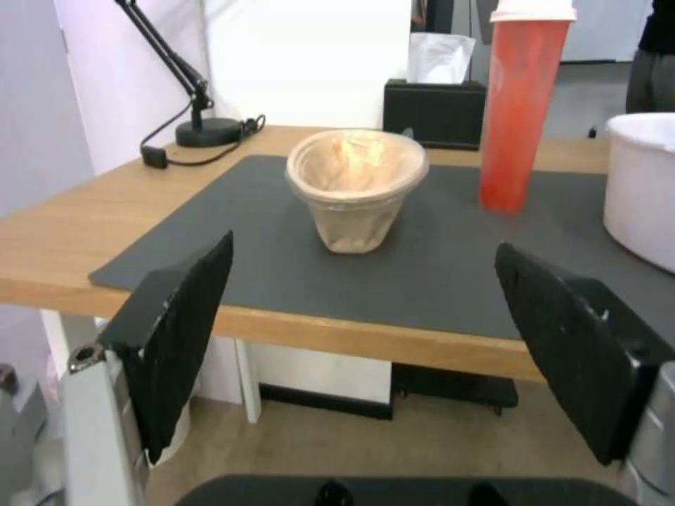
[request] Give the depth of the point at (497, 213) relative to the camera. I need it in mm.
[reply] Close to 442 mm.
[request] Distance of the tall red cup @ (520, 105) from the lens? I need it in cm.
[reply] About 39.1 cm from the camera.
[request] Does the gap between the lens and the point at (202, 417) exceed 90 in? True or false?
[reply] False.
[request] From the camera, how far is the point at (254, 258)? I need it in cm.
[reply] About 36.6 cm.
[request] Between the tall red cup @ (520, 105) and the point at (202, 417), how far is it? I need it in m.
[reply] About 1.228 m apart.
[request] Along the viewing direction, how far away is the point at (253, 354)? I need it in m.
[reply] That's 1.284 m.
